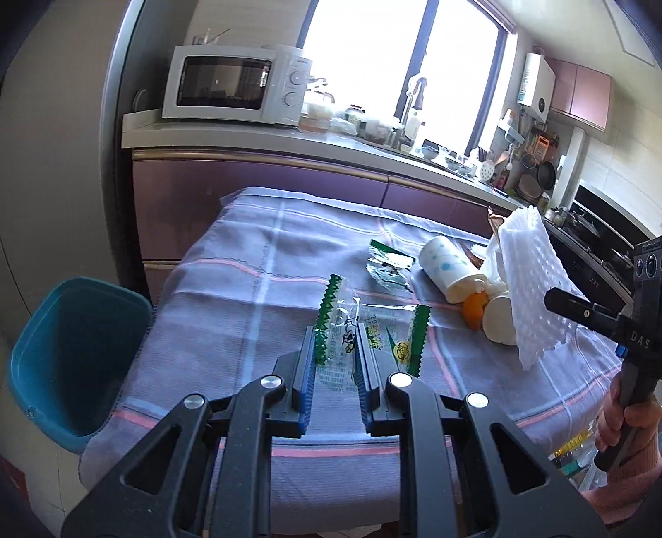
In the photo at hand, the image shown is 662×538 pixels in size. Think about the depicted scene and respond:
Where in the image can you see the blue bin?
[79,352]

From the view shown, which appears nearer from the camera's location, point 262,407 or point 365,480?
point 262,407

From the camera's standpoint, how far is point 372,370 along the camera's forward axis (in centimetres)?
8.3

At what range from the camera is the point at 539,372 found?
21.1cm

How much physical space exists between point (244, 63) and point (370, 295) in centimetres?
75.6

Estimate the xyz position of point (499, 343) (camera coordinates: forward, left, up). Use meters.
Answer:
(0.240, -0.191, -0.088)

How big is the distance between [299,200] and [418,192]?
52.1 cm

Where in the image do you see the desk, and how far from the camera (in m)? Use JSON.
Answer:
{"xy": [232, 290], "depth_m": 0.204}

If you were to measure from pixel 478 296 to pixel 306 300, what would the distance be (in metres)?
0.20

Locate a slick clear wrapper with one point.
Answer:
[352, 331]

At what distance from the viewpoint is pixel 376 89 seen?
3.751ft

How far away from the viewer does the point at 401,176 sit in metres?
0.74

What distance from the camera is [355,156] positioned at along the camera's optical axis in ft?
2.13

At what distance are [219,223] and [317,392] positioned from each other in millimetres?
230

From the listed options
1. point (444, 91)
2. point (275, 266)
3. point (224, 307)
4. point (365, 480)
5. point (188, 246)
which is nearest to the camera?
point (365, 480)

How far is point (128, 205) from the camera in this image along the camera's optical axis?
1.677 feet

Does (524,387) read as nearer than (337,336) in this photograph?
No

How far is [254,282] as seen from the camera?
22.3 cm

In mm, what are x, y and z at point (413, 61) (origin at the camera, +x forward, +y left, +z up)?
(1070, -464, 1204)

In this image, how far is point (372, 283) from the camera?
0.904ft
